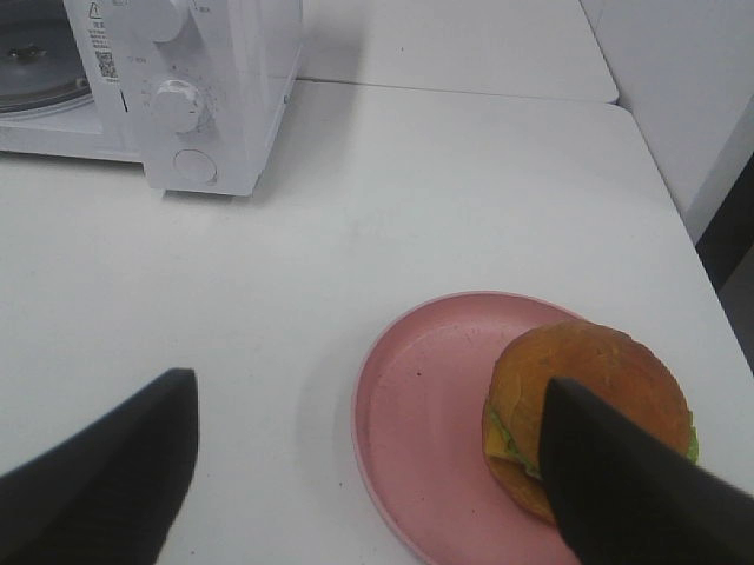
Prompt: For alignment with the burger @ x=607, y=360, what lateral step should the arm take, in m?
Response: right by 0.116

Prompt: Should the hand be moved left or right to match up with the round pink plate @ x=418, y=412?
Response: right

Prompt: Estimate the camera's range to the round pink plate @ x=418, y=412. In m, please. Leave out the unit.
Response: 0.385

